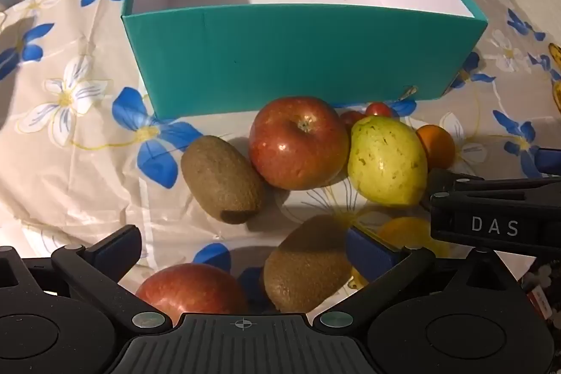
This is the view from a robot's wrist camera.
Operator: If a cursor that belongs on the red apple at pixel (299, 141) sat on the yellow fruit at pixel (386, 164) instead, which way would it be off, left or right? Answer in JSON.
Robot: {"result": "right"}
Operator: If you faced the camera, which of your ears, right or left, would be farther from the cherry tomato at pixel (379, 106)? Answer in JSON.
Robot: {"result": "right"}
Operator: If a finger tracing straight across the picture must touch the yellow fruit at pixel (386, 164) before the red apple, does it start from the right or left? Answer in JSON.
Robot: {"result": "right"}
